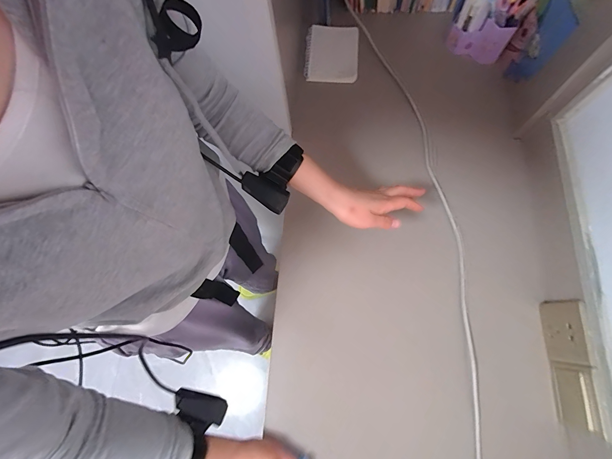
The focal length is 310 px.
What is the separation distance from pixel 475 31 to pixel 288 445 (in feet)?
2.675

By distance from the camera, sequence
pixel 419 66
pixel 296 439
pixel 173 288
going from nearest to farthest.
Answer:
pixel 173 288 < pixel 296 439 < pixel 419 66

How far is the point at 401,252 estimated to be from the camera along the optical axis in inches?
22.63

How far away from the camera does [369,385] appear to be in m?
0.518

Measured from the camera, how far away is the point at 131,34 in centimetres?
19.9

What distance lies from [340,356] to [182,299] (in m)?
0.292

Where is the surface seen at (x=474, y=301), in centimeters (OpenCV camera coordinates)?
(30.8, 13.2, 56.6)

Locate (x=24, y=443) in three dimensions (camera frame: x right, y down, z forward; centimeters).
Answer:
(-21.9, 16.7, 24.0)

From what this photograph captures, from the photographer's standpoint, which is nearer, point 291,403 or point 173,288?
point 173,288

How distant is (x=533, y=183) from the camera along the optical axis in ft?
1.824

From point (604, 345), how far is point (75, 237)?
62.1 cm

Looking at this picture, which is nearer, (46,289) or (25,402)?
(46,289)

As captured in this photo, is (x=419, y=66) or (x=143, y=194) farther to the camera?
(x=419, y=66)

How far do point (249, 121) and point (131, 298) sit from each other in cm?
25.6

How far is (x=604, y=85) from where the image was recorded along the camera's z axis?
444 millimetres

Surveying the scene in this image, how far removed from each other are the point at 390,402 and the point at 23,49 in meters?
0.581

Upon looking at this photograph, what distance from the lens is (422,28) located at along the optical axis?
718mm

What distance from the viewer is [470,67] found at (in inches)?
26.70

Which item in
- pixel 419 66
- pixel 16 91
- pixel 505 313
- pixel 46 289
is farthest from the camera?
pixel 419 66

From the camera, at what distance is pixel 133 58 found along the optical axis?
0.677ft

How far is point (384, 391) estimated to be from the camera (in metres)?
0.510

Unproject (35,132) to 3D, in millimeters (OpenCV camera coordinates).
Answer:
(-161, -58, 184)

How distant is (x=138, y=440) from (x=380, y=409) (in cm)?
34.6
